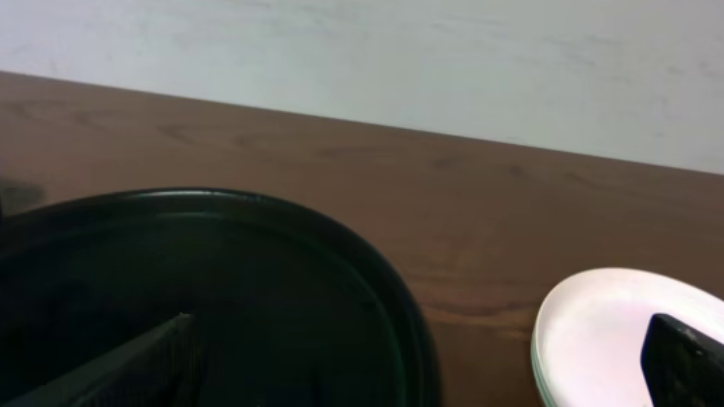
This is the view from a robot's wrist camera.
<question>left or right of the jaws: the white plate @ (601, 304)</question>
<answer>Right</answer>
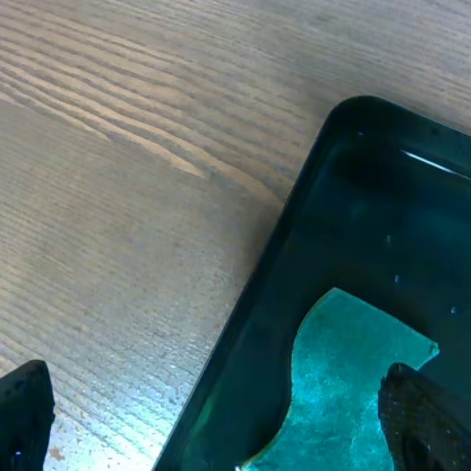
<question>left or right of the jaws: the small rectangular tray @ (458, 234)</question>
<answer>Right</answer>
